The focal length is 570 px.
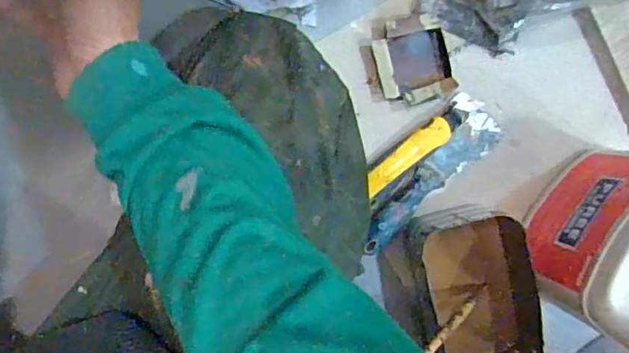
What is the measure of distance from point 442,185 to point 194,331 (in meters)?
0.375

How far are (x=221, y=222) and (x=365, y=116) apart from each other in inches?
12.90

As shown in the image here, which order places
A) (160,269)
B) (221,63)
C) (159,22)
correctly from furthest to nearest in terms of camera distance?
1. (159,22)
2. (221,63)
3. (160,269)

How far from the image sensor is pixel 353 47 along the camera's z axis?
623 millimetres

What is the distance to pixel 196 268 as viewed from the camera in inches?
12.62

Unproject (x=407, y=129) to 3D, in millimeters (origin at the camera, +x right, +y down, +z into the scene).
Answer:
(100, -51, 618)

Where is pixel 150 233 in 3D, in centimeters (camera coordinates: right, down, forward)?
(-9.9, 3.4, 34.3)

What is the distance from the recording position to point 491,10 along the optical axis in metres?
0.604

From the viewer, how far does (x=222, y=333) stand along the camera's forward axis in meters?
0.307

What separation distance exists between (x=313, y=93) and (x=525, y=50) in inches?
11.05

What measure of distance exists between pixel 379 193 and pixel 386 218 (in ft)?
0.090

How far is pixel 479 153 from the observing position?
2.089 ft

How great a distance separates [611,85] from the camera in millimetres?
642

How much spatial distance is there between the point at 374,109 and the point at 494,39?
14.9cm

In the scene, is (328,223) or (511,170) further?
(511,170)

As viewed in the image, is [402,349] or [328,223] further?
[328,223]

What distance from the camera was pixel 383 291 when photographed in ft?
2.076

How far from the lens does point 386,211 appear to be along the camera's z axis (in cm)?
61.3

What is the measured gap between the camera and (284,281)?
12.53 inches

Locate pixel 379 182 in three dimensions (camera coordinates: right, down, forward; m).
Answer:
(0.069, 0.006, 0.616)

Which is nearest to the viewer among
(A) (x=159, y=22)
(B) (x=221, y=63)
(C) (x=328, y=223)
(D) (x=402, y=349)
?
(D) (x=402, y=349)

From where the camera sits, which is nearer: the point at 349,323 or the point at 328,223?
the point at 349,323
